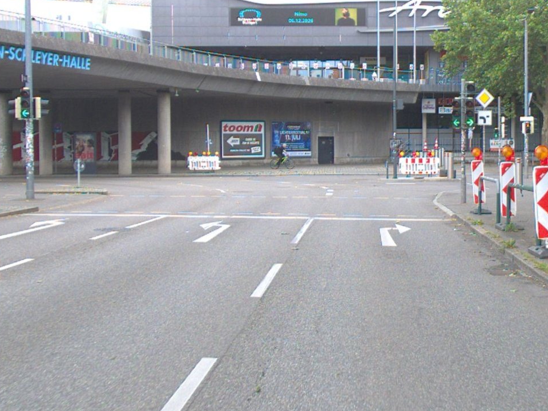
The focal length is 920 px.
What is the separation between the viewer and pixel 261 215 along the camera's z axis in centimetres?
2273

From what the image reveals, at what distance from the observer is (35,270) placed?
483 inches

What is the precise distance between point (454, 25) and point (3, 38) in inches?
1392

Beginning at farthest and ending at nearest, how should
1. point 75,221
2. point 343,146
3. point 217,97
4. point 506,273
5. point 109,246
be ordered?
point 343,146, point 217,97, point 75,221, point 109,246, point 506,273

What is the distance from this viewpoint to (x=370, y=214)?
23885 millimetres

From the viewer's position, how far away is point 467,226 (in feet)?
64.5

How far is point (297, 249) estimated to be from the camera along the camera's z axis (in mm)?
15061

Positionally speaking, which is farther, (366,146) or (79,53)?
(366,146)

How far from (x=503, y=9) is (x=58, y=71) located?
1250 inches

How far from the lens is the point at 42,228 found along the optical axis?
62.3 ft

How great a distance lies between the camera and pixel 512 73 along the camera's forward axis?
70205 mm

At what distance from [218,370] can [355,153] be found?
69.2 meters

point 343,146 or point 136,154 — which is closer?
point 136,154

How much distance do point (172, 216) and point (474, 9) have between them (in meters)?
44.7

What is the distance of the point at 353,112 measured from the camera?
75.3 meters

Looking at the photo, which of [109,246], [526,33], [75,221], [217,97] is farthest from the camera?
[217,97]

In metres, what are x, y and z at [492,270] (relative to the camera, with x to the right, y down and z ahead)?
(3.06, 0.88, 12.78)

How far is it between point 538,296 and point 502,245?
5247 millimetres

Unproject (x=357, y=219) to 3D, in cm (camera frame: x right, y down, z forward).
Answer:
(198, 32, 2196)

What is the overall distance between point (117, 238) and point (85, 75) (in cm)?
3569

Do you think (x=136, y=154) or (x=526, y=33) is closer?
(x=526, y=33)

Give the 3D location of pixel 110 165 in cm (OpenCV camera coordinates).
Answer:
(-1191, -288, 6968)

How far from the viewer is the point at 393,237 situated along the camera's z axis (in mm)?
17309
